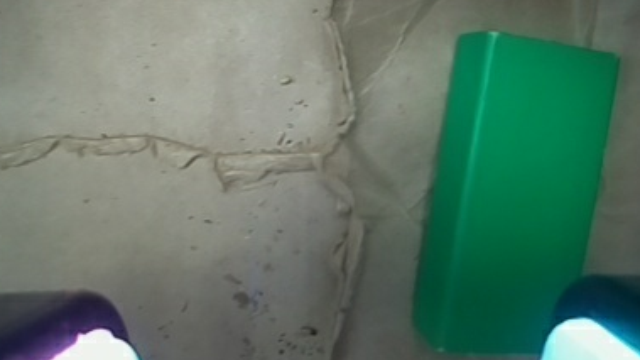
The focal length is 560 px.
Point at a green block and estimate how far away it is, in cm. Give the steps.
Pixel: (527, 119)
Opposite edges: (487, 351), (540, 41)
Span in the image = √((540 − 487)² + (351 − 41)²) = 314 px
True span ≈ 6.0 cm
Distance = focal length × true span ÷ span in the image = 560 × 6.0 ÷ 314 = 10.7 cm
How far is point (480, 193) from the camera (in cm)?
10.5
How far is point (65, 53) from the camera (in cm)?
11.3
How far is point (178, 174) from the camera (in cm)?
11.6
